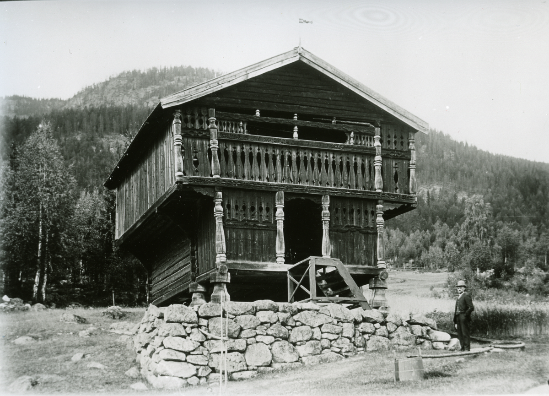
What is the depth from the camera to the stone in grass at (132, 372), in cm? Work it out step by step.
Opposite edges: (124, 373), (140, 373)
Actual size across the view ≈ 35.7 cm
Size in pixels = 140 - 124 = 16 px
Focal length ≈ 690 px
Distance from the camera = focal length · actual size / size in pixels = 690 · 35.7 / 16 = 1539.6 cm
